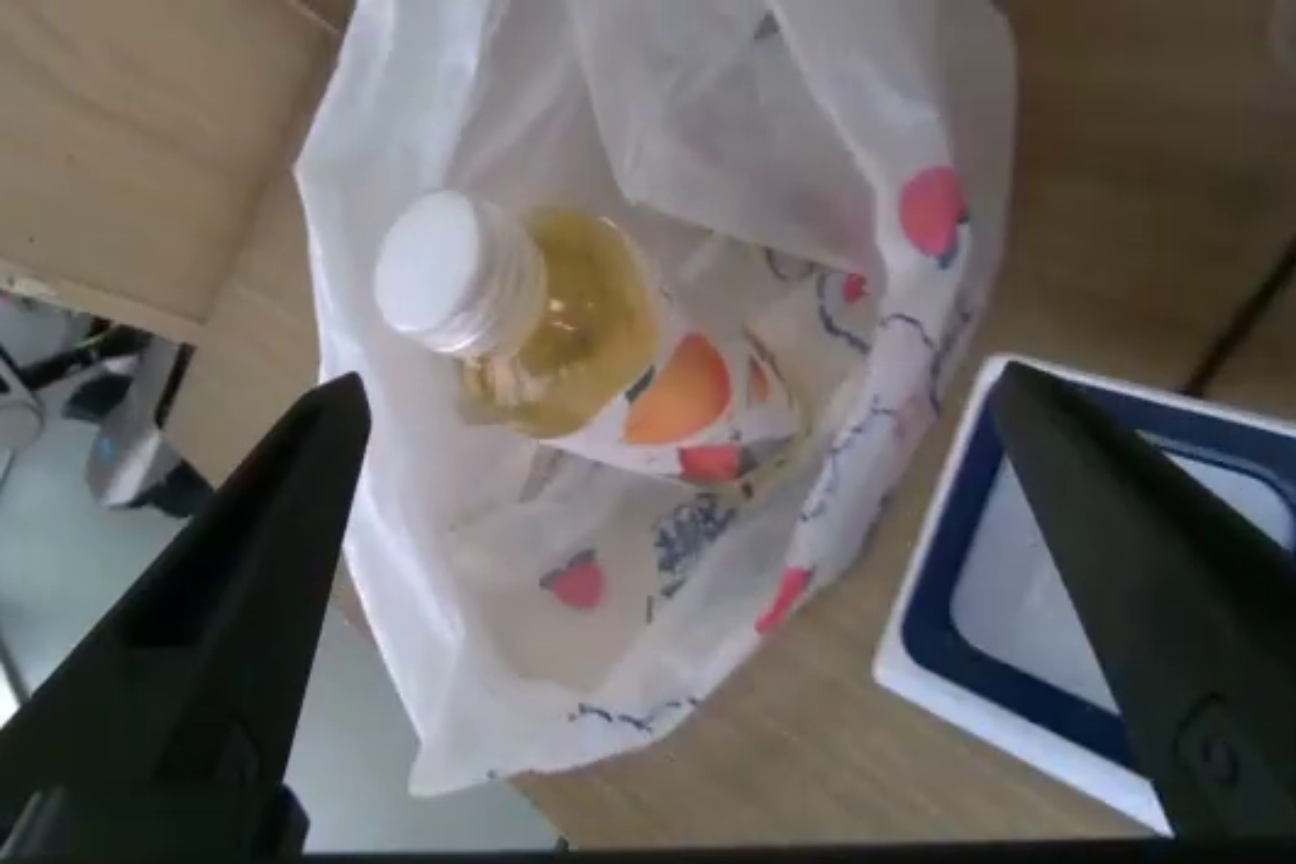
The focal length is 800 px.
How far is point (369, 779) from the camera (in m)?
1.432
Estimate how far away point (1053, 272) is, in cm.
28.0
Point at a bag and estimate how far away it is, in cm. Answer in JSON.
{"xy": [777, 133], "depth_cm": 30.4}
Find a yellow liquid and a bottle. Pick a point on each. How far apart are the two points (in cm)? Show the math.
Yellow liquid: at (545, 386), depth ≈ 21.6 cm
Bottle: at (523, 294), depth ≈ 20.6 cm
Offset across the image ≈ 2.4 cm
Depth offset = 21.6 − 20.6 = 1.0 cm
Straight-line distance = √(offset across the image² + depth offset²) = √(2.4² + 1.0²) = 2.6 cm
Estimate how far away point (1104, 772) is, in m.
0.195
